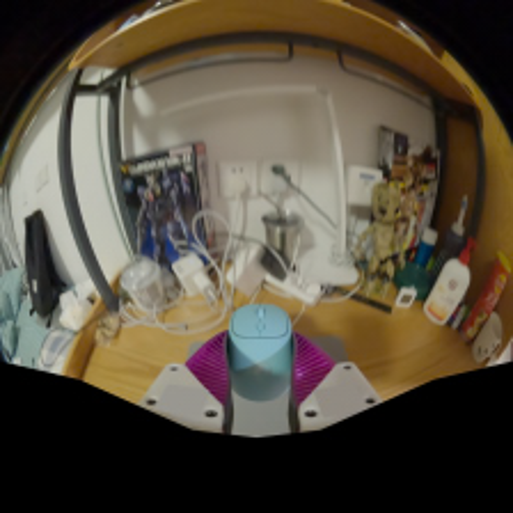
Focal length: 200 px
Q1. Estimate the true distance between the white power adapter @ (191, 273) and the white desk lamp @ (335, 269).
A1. 32.8cm

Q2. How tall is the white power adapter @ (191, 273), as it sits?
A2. 6.3cm

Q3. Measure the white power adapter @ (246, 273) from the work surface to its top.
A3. 10.1cm

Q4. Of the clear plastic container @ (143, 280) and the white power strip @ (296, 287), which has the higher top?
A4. The clear plastic container

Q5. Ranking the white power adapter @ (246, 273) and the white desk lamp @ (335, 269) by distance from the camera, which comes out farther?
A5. The white desk lamp

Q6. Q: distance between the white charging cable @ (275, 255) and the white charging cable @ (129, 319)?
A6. 33.8cm

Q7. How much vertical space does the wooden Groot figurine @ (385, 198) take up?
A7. 22.5cm

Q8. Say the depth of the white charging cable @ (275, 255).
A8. 35.7cm

